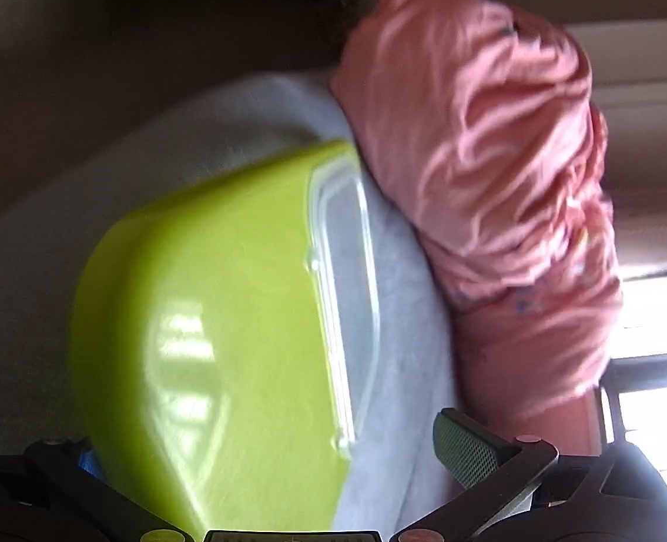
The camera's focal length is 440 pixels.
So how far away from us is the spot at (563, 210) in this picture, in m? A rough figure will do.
0.54
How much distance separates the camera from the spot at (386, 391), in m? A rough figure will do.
0.52
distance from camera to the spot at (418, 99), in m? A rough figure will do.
0.46
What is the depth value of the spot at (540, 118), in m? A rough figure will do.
0.50
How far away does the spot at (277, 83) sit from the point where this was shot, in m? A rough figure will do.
0.42
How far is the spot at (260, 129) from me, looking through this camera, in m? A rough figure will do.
0.35
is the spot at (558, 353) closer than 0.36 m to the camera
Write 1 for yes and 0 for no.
0
